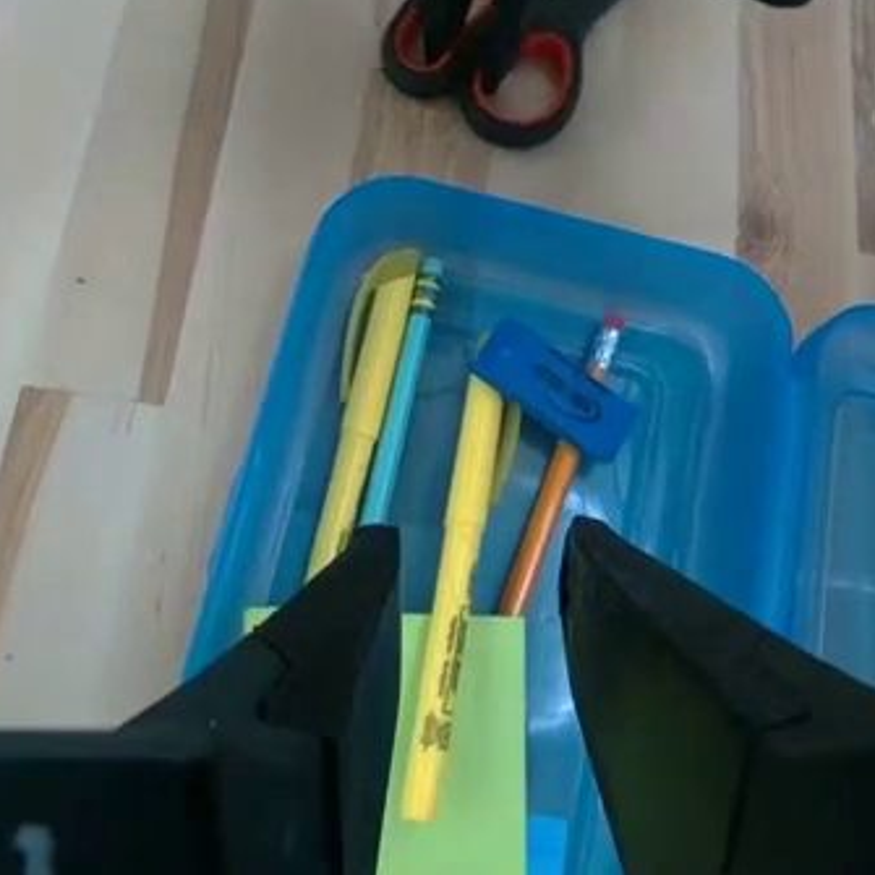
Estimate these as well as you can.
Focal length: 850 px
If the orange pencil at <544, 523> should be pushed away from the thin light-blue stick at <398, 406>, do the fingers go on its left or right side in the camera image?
left
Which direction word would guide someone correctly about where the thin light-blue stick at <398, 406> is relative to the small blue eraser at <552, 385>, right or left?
left
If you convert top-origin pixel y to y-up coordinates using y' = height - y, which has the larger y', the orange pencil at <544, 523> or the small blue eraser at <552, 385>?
the small blue eraser
